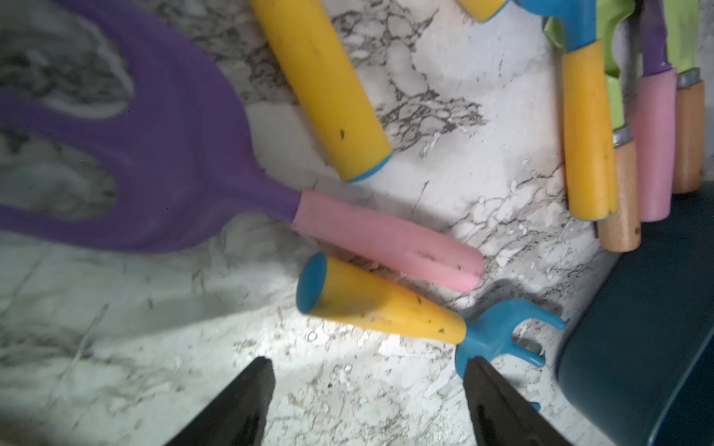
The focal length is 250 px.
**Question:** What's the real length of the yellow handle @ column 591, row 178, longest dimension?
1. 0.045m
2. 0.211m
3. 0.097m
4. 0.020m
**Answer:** 3.

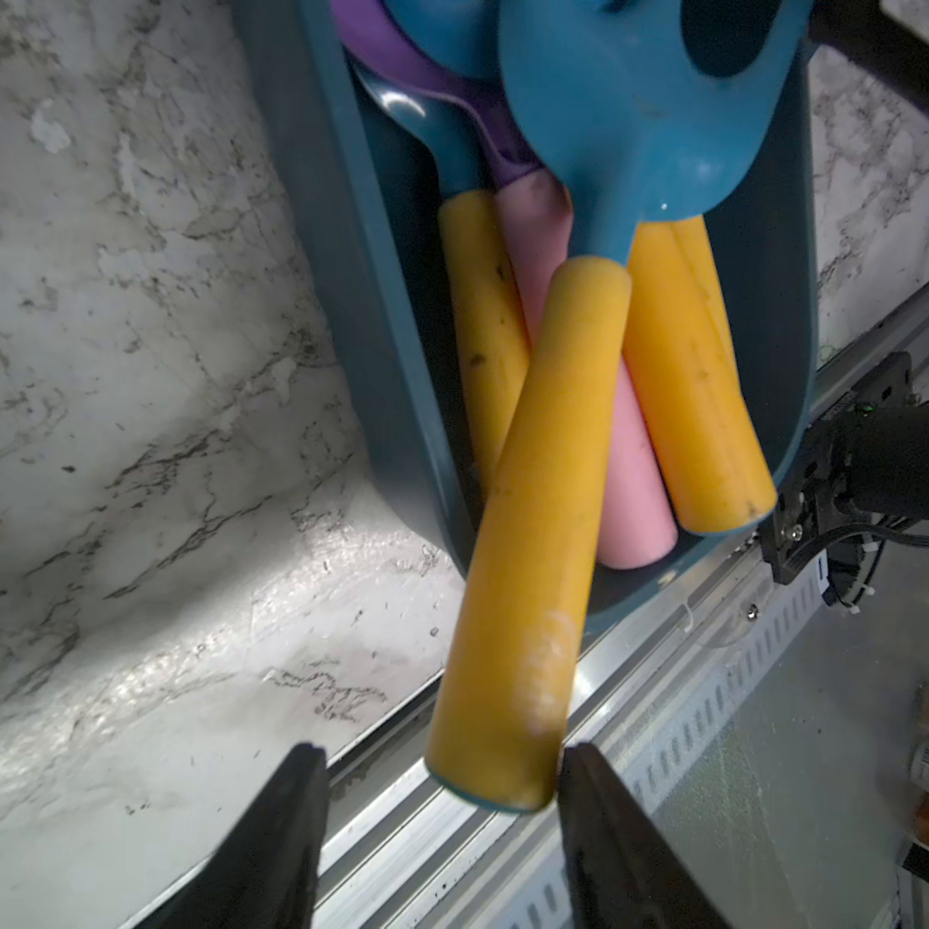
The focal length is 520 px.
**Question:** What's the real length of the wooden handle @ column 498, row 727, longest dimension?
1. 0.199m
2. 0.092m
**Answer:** 2.

